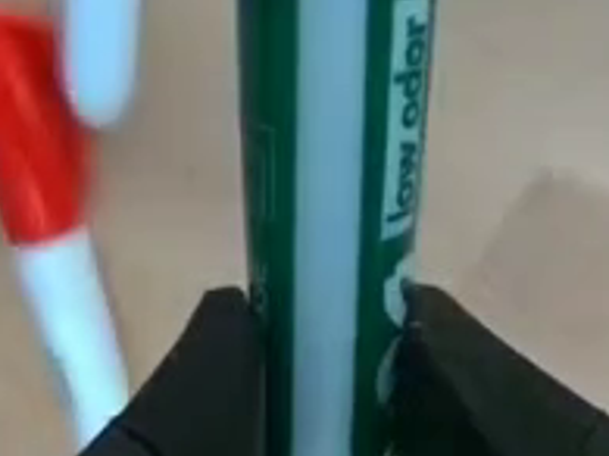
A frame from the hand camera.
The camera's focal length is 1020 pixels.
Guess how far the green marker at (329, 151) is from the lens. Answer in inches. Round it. Somewhere near 3 in.
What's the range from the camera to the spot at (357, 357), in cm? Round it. 9 cm.
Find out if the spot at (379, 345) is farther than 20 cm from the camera Nope.
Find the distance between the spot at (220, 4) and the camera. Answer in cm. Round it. Somewhere near 15 cm.
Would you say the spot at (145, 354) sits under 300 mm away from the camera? Yep.
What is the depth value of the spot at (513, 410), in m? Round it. 0.08 m.
